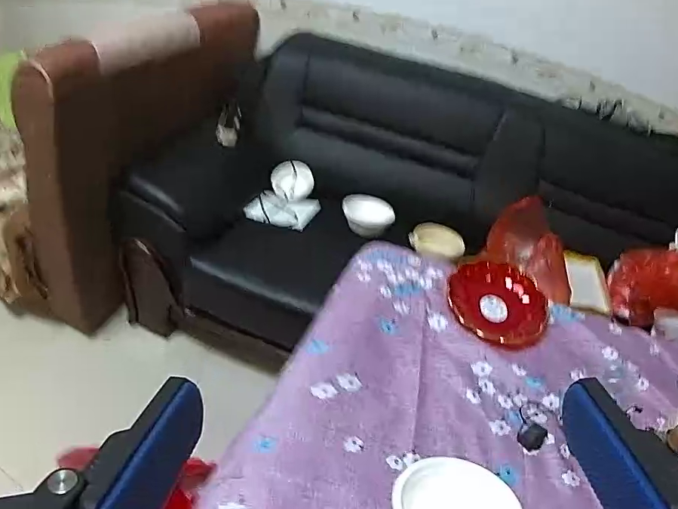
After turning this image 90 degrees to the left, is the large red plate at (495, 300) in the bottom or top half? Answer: Top
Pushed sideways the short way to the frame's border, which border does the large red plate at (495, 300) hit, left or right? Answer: Right
